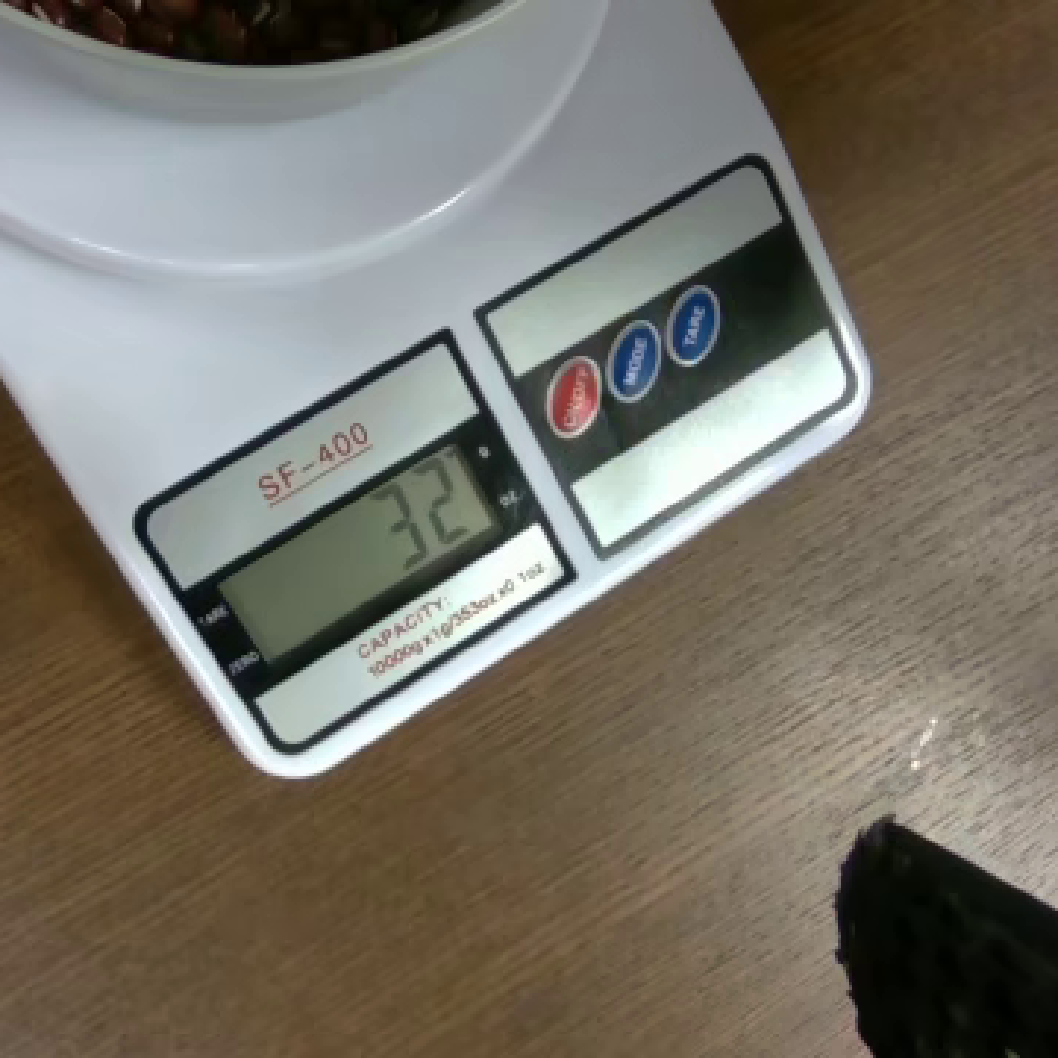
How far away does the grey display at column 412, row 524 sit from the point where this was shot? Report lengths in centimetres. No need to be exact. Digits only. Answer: 18
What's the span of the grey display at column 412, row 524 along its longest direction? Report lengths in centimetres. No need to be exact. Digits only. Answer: 5
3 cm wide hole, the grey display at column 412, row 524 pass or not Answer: Yep.
